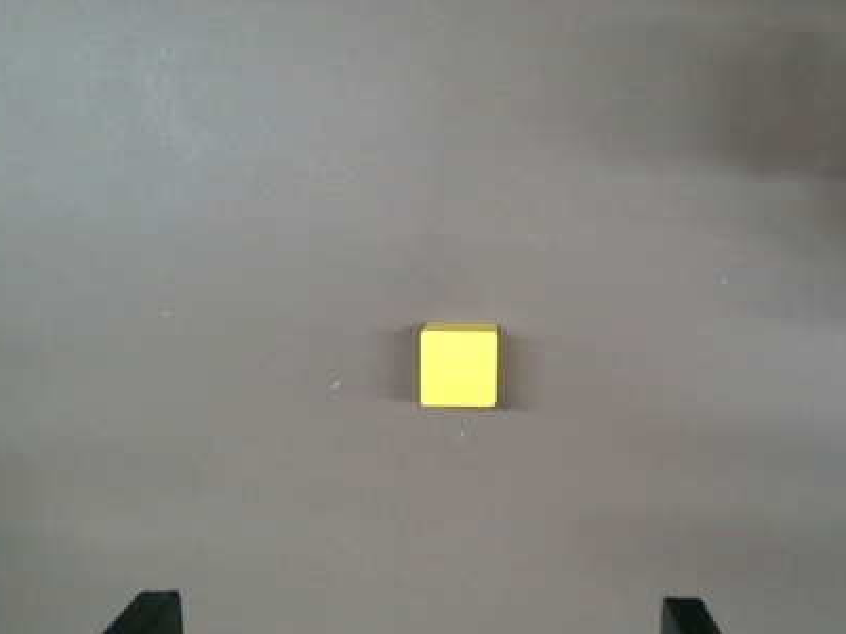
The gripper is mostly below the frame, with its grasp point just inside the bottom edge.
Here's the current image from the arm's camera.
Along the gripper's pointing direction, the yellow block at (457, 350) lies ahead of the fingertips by 14.6 in.
